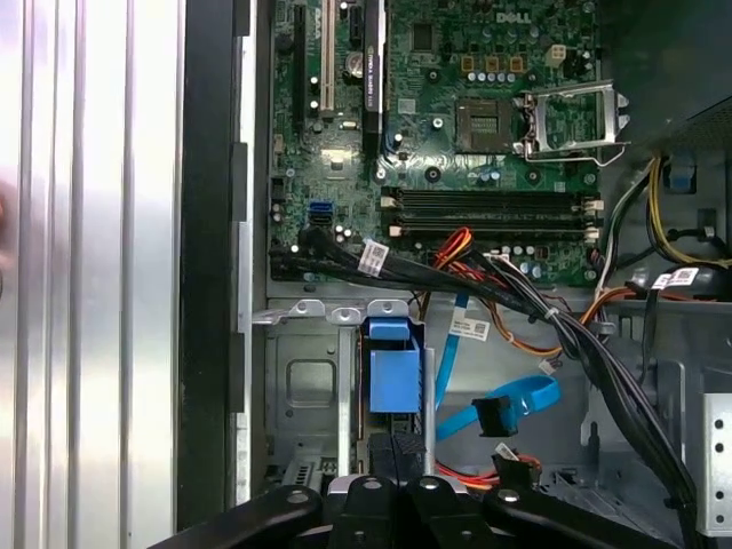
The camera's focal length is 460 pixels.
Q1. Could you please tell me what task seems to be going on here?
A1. A gripper seems to be working inside an open desktop computer, perhaps to assemble or take apart its components.

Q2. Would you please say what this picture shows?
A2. The picture shows the inside of an open computer case, with a green circuit board, bundled cables and blue plastic parts, seen from above a black gripper.

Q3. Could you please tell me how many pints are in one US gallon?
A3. There are 8 US pints in one US gallon.

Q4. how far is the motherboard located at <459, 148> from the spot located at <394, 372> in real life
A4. Estimated: 21 cm.

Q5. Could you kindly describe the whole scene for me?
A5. An open metal computer case holds a green Dell motherboard at the top, with an open socket latch and dark memory slots. Black, orange, red and yellow cables run across the case, and there are bright blue plastic parts in the lower half. A black gripper reaches in from the bottom edge, and a ridged, shiny metallic surface lies on the left.

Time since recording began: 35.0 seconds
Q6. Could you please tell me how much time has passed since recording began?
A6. 35.0 seconds have passed since recording began.

